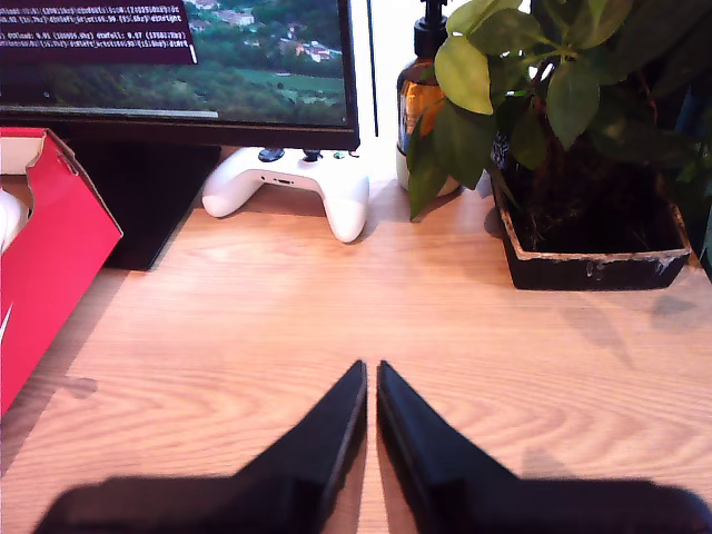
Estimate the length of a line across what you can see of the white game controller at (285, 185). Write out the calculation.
Physical span ~ 14.8 cm
Endpoints: (214, 171), (368, 201)
Span in pixels = sqrt((368 - 214)**2 + (201 - 171)**2) = 157 px
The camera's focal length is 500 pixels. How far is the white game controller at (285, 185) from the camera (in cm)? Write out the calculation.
Depth = focal length * physical span / span in pixels = 500 * 14.8 / 157 = 47.1 cm
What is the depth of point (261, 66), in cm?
31.9
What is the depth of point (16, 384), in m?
0.340
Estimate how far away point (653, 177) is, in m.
0.411
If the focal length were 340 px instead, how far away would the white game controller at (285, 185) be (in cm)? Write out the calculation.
Depth = focal length * physical span / span in pixels = 340 * 14.8 / 157 = 32.1 cm
